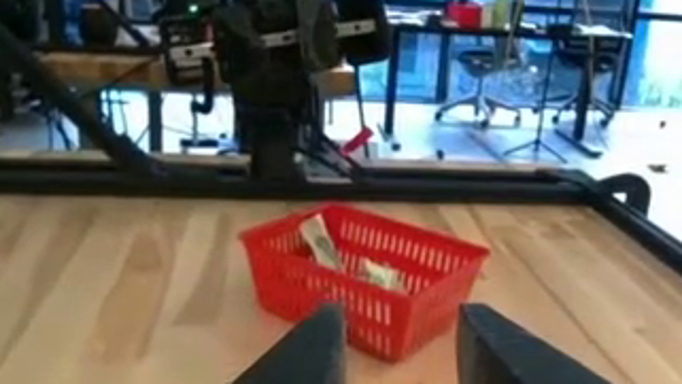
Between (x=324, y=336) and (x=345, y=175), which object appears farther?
(x=345, y=175)

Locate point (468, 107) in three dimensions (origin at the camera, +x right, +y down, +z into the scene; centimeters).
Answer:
(83.1, -55.0, 453.5)

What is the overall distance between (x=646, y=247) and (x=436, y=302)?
1.089 ft

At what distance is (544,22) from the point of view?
4373 mm

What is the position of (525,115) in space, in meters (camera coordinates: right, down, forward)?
(1.204, -0.495, 4.523)

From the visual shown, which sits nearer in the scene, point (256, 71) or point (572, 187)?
point (256, 71)

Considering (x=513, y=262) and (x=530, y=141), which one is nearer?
(x=513, y=262)

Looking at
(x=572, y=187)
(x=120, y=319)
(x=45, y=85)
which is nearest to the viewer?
(x=120, y=319)

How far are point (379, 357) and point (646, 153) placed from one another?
4022 mm

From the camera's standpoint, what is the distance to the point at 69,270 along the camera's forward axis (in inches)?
22.02

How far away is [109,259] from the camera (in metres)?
0.587

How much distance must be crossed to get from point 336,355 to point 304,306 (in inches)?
15.74

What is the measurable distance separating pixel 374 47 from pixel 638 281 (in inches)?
12.06

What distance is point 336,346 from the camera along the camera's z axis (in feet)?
0.292

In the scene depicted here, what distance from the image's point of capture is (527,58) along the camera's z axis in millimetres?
4380

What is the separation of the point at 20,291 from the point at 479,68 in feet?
13.534

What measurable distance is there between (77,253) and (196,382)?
0.759ft

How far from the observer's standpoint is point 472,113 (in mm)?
4555

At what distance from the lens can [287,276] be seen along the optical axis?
19.03 inches

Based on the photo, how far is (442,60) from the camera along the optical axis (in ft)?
14.389

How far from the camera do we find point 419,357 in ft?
1.509

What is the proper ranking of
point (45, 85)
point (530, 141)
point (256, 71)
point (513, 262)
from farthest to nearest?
point (530, 141) > point (45, 85) > point (513, 262) > point (256, 71)

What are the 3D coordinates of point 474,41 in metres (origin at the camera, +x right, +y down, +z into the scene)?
(0.838, -0.940, 4.368)
